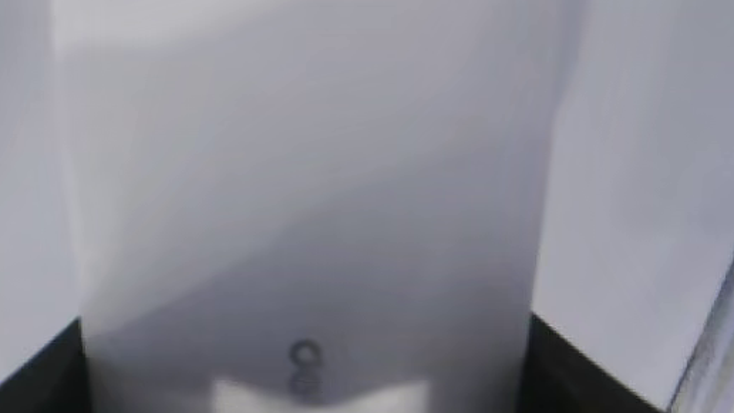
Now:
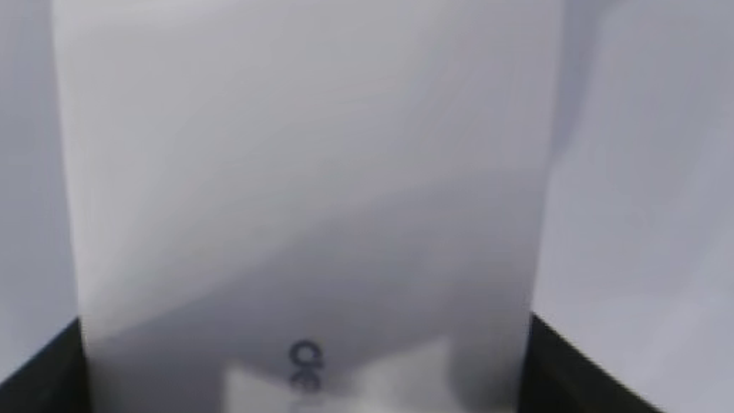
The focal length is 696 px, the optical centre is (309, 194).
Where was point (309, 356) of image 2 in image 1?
moved
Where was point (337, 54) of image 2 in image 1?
out of view
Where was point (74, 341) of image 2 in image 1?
on the gripper
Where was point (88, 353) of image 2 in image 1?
on the gripper
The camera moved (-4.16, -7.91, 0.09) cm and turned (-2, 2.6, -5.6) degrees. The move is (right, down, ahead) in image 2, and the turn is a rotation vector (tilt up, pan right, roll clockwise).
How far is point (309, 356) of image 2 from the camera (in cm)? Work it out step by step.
Match in image 1: it moved, so can't triangulate
Estimated depth ~ 9.5 cm
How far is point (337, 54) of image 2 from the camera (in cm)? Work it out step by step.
Match in image 1: out of view, so can't triangulate
Estimated depth ~ 8.4 cm
